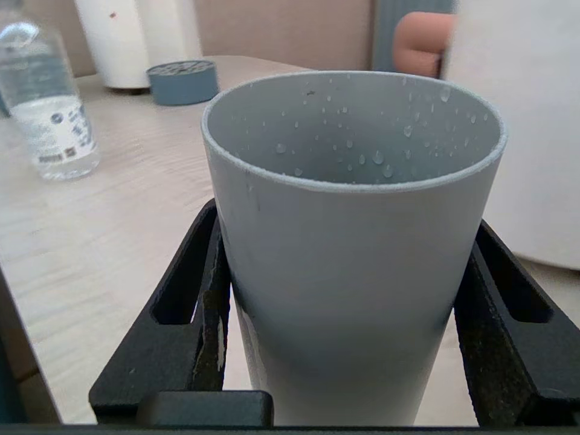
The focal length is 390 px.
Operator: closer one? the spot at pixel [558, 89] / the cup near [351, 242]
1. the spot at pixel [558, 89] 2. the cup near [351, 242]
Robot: 2. the cup near [351, 242]
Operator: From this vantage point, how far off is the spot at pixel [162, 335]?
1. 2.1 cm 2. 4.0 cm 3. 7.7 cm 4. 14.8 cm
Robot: 3. 7.7 cm
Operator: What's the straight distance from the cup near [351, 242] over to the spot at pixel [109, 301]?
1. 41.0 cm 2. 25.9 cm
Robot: 2. 25.9 cm
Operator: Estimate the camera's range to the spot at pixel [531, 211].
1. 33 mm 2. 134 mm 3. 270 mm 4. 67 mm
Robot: 3. 270 mm
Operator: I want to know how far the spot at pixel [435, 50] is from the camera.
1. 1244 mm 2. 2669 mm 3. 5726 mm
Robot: 1. 1244 mm
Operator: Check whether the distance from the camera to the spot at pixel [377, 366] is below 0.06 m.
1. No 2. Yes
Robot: 1. No
